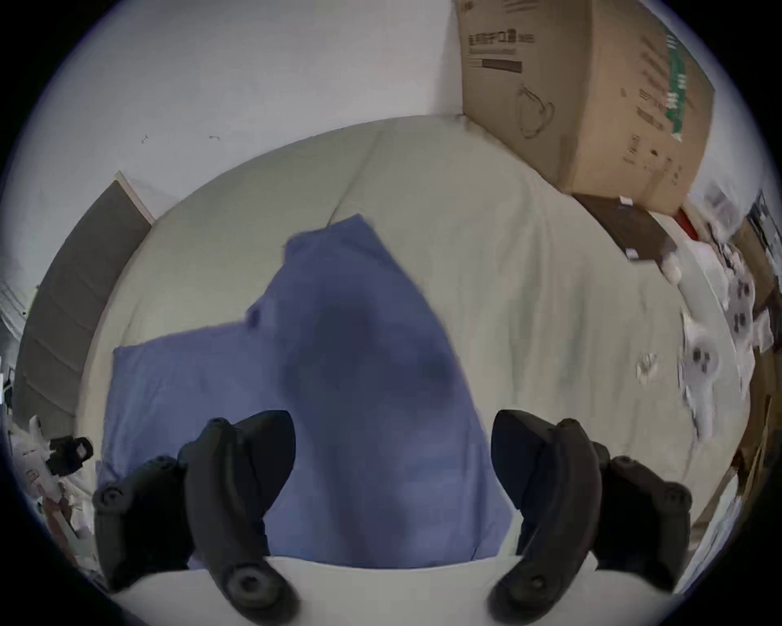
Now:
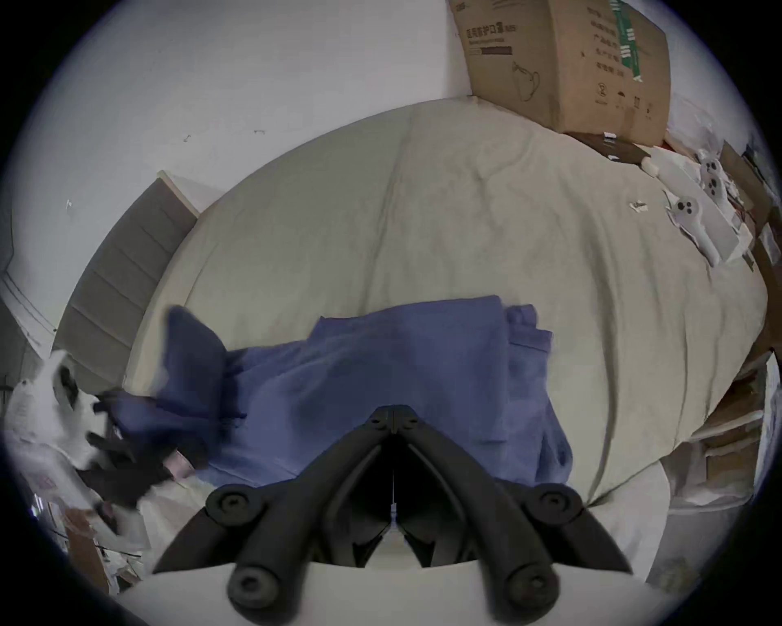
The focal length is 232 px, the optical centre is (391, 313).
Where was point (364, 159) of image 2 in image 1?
[290, 217]
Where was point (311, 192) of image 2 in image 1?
[220, 267]
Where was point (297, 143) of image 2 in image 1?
[253, 154]
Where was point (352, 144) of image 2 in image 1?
[293, 178]
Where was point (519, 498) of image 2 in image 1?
on the gripper
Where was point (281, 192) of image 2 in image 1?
[202, 244]
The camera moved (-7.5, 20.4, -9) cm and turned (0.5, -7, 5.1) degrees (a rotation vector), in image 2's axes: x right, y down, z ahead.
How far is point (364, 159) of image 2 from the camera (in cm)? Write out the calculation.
Same point in image 1: (290, 217)
Lens distortion: too large to triangulate
Depth ≈ 44.0 cm
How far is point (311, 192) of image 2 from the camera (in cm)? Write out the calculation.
Same point in image 1: (220, 267)
Lens distortion: too large to triangulate
Depth ≈ 42.5 cm
